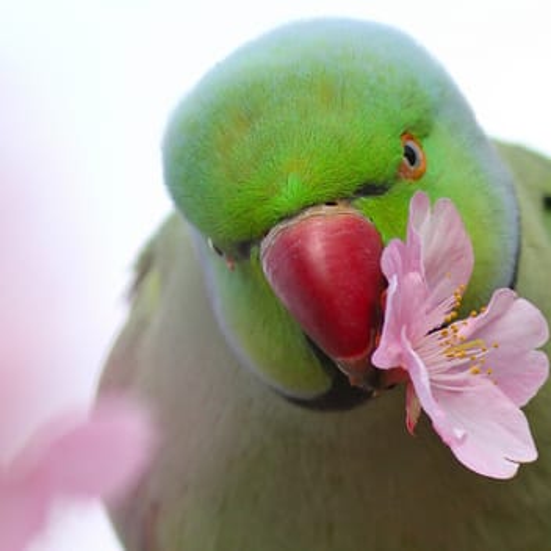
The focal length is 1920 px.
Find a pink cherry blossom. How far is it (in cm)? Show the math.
Position in the image: (460, 349)
Edges: (410, 202), (511, 475)
Apparent span = √((511 − 410)² + (475 − 202)²) = 291 px
Actual span ≈ 3.4 cm
Depth = focal length × actual span ÷ apparent span = 1920 × 3.4 ÷ 291 = 22.4 cm
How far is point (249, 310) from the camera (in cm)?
27.8
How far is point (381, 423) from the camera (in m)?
0.299
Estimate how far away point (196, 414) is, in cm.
32.6
